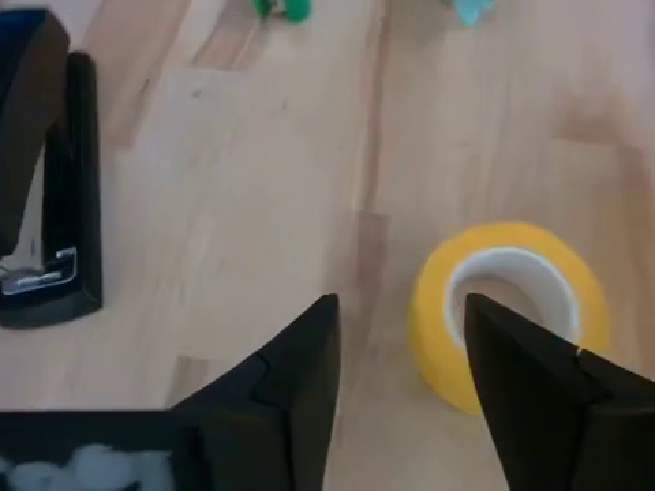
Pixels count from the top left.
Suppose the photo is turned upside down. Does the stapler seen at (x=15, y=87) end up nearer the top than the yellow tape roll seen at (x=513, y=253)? no
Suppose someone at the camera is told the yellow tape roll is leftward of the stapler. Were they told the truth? no
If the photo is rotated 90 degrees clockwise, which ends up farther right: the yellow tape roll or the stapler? the stapler
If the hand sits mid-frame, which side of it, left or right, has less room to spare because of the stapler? left
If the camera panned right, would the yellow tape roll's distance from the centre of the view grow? no
